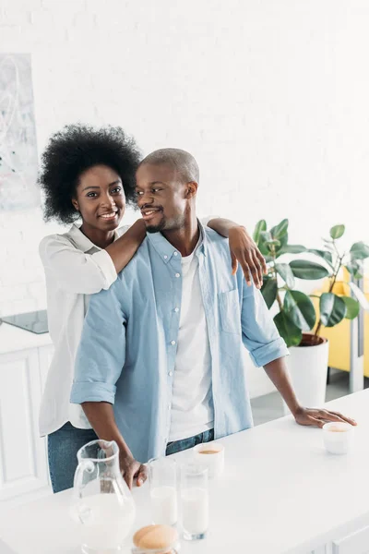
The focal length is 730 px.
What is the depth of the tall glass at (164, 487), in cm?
128.3
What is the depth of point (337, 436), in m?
1.57
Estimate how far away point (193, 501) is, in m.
1.24
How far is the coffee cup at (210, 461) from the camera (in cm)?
148.1
